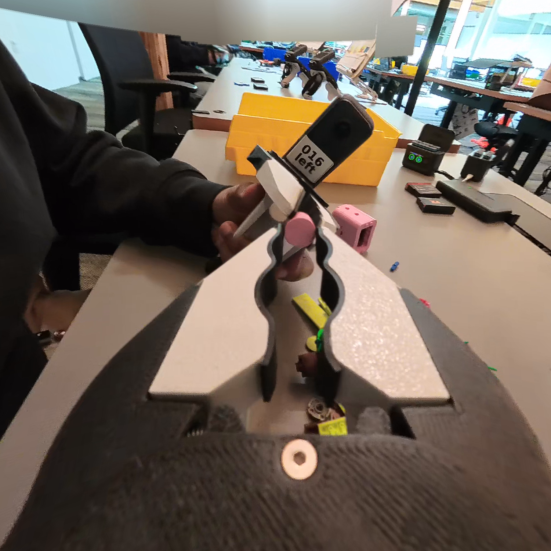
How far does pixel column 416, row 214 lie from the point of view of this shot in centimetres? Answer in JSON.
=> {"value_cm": 46.6}
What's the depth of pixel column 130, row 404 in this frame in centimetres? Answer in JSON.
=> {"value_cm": 6.7}
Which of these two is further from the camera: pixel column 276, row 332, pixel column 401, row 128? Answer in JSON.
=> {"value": "pixel column 401, row 128"}
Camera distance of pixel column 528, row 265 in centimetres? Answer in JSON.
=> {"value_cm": 37.5}
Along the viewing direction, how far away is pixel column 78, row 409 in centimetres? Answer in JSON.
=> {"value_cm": 6.7}
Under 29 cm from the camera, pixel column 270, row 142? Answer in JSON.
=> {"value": false}
